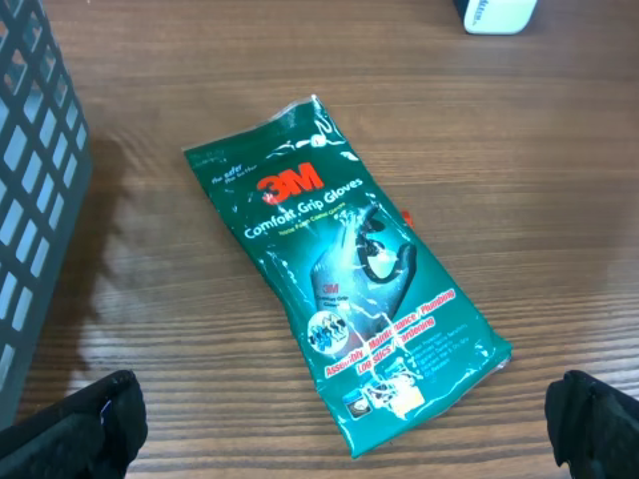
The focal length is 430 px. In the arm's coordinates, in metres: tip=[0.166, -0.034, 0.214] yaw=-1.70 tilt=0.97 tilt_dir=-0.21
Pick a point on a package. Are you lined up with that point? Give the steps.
Package: at (400, 345)
Going straight down, the gripper lands at: (310, 453)
Offset right in the picture ~ 0.060 m
Offset up in the picture ~ 0.070 m
Picture right, in the arm's axes = (cos(yaw), sin(yaw)) = (cos(-1.70), sin(-1.70)) = (-0.129, -0.992)
Picture up, in the arm's axes = (-sin(yaw), cos(yaw)) = (0.992, -0.129)
Move = offset right * picture right + offset up * picture up = 0.060 * (-0.129, -0.992) + 0.070 * (0.992, -0.129) = (0.062, -0.069) m
New position = tip + move = (0.166, -0.034) + (0.062, -0.069) = (0.228, -0.103) m
Length of the move = sqrt(0.062**2 + (-0.069)**2) = 0.093 m
Lined up (within 0.02 m)? 0.093 >= 0.02, so no
